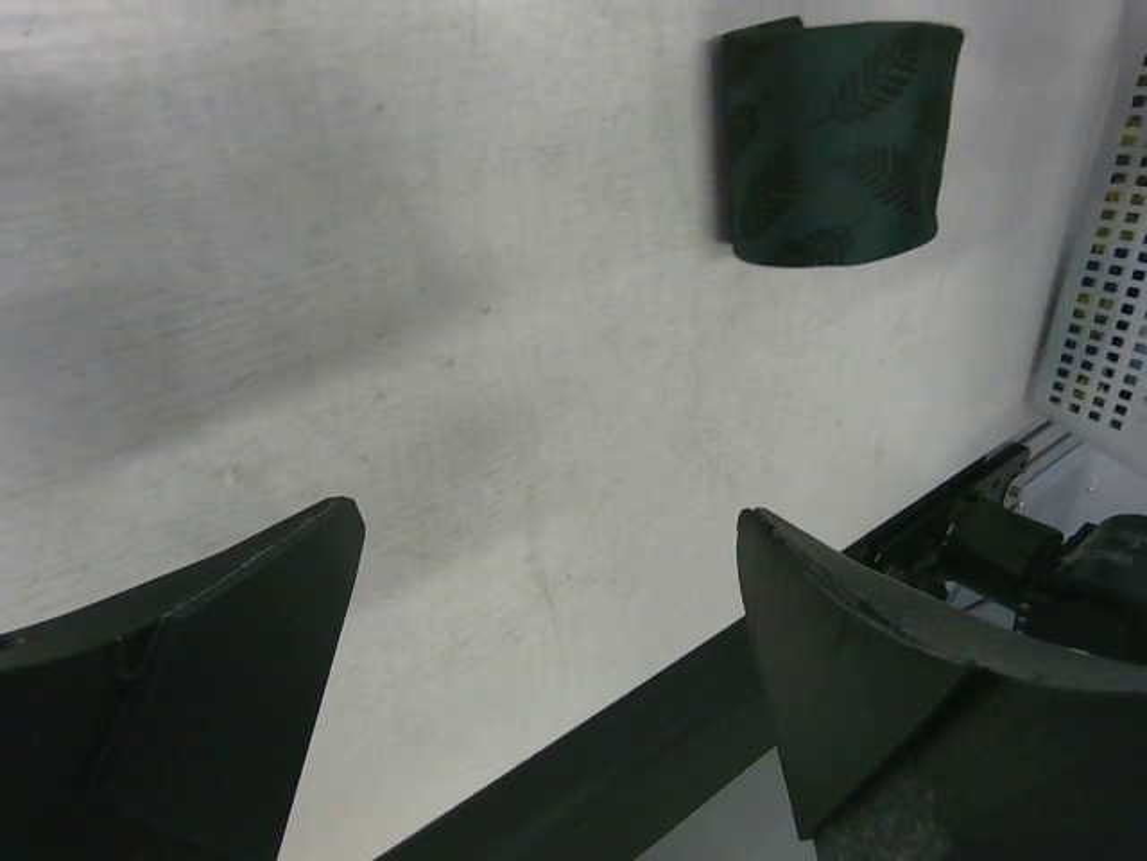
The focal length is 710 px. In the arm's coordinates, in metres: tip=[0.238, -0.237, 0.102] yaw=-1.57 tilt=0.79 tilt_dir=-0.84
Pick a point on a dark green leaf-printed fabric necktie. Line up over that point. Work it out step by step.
Dark green leaf-printed fabric necktie: pixel (837, 112)
Going straight down, the gripper lands at: (383, 404)
Gap right in the image: about 0.131 m
Gap up in the image: about 0.084 m
Image right, in the arm's axes = (cos(yaw), sin(yaw)) = (cos(-1.57), sin(-1.57)) = (0.001, -1.000)
Image up, in the arm's axes = (-sin(yaw), cos(yaw)) = (1.000, 0.001)
Move = gap right * image right + gap up * image up = 0.131 * (0.001, -1.000) + 0.084 * (1.000, 0.001) = (0.084, -0.131) m
Target = tip + move = (0.238, -0.237) + (0.084, -0.131) = (0.322, -0.368) m
Distance to move = sqrt(0.084^2 + (-0.131)^2) = 0.156 m
Already lined up (within 0.02 m)? 0.156 >= 0.02, so no
